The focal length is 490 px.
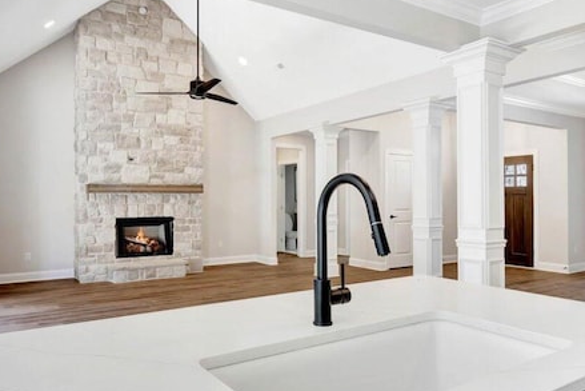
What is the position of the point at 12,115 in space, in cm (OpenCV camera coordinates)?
(-393, -112, 683)

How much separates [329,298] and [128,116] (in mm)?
6731

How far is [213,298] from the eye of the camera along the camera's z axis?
5.76 meters

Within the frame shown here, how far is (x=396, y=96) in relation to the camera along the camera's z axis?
19.8 ft

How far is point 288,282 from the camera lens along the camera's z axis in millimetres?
6850

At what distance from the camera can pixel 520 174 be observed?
880 centimetres

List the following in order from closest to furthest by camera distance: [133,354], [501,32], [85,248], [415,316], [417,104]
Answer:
1. [133,354]
2. [415,316]
3. [501,32]
4. [417,104]
5. [85,248]

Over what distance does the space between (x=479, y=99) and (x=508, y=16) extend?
0.63 meters

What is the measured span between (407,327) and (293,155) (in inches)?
385

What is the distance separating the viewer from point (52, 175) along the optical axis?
7.12m

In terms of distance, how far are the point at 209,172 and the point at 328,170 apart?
2.34 m

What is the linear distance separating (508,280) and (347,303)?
6.37m

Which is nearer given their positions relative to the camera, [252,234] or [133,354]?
[133,354]

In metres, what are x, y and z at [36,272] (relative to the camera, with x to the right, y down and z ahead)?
(-3.68, 1.11, 6.98)

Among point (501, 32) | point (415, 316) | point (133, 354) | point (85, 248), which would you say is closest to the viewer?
point (133, 354)

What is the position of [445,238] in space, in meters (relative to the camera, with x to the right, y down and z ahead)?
(2.92, 0.82, 9.37)

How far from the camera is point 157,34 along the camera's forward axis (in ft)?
25.0

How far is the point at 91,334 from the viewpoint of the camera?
120 cm

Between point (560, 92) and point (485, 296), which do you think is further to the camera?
point (560, 92)

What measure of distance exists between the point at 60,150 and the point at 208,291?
10.4ft

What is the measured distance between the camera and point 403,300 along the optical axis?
156 cm

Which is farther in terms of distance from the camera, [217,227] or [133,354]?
[217,227]

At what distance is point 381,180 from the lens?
27.7ft
